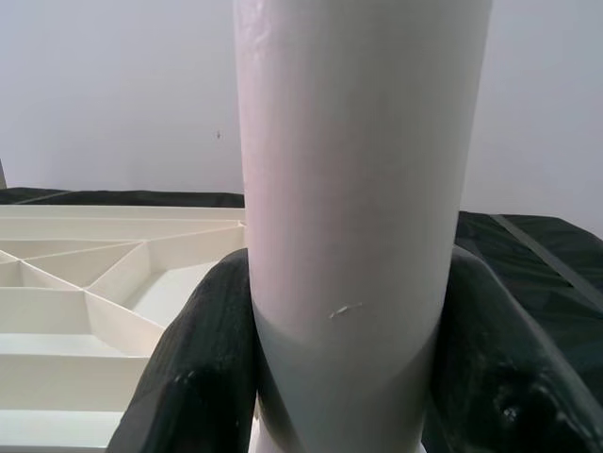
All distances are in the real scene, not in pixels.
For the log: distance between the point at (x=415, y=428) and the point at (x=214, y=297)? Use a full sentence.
The actual distance between the point at (x=415, y=428) and the point at (x=214, y=297) is close to 4.4 cm.
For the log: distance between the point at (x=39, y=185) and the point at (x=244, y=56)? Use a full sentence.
The actual distance between the point at (x=39, y=185) and the point at (x=244, y=56) is close to 87.3 cm.
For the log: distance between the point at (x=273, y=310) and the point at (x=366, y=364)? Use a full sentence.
The actual distance between the point at (x=273, y=310) and the point at (x=366, y=364) is close to 1.7 cm.
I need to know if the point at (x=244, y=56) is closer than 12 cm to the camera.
yes
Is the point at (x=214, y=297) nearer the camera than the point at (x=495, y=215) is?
yes
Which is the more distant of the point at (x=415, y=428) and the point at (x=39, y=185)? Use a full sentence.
Of the point at (x=415, y=428) and the point at (x=39, y=185), the more distant from the viewpoint is the point at (x=39, y=185).
